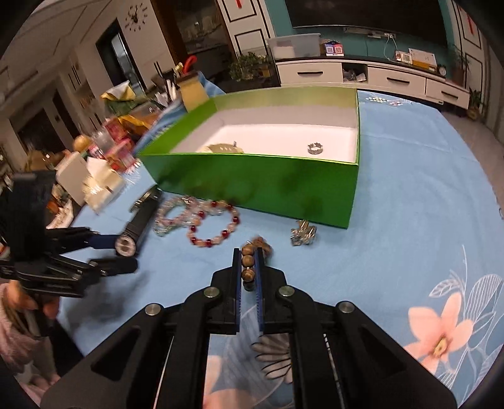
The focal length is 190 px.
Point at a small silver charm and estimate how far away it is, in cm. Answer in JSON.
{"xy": [302, 236], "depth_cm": 16.8}
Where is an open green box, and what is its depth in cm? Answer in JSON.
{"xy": [261, 179], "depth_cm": 16.5}
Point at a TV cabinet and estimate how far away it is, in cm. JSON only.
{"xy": [372, 75], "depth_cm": 113.9}
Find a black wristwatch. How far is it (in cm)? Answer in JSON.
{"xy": [132, 233], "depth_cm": 20.8}
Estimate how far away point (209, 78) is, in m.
2.777
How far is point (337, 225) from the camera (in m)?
0.164
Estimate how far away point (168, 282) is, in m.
0.174
